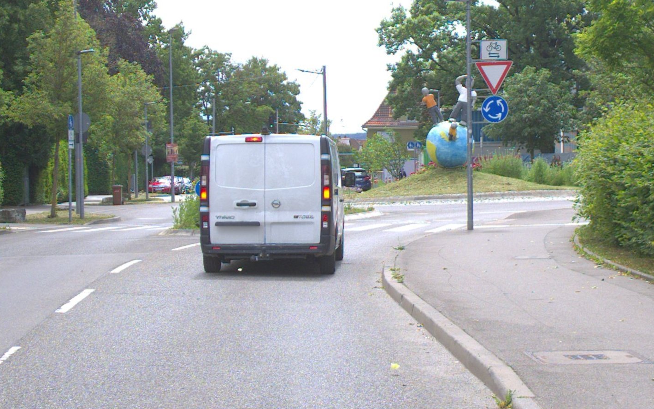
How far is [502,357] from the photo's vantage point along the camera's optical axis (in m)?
11.7

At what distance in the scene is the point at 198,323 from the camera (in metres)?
15.0

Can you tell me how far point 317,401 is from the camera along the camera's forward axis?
1029 centimetres

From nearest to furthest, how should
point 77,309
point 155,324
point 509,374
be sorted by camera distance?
point 509,374 → point 155,324 → point 77,309

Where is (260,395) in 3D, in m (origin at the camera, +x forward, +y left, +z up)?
(10.49, 0.44, -1.26)

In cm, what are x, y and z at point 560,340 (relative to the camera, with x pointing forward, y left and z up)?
(1273, -188, -108)

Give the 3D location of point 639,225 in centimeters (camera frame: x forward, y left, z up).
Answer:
(2183, -431, -29)

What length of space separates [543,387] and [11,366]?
406 centimetres

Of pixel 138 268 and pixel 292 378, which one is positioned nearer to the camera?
pixel 292 378

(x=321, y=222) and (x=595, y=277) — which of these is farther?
(x=321, y=222)

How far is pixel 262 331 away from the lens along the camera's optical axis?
1462 cm

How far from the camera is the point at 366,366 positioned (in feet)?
39.4

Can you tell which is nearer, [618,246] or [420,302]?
[420,302]

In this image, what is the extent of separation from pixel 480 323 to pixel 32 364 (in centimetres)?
415

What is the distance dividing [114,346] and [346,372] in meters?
2.49

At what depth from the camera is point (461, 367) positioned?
39.7 ft

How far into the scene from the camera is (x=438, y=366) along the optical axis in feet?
39.6

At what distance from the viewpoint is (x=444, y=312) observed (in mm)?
15194

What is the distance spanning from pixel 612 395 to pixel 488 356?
1.79 m

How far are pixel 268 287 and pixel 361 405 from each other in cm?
971

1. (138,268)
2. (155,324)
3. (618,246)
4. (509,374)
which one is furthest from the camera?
(618,246)

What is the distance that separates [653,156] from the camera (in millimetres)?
21101

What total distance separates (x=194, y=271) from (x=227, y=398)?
12.1 metres
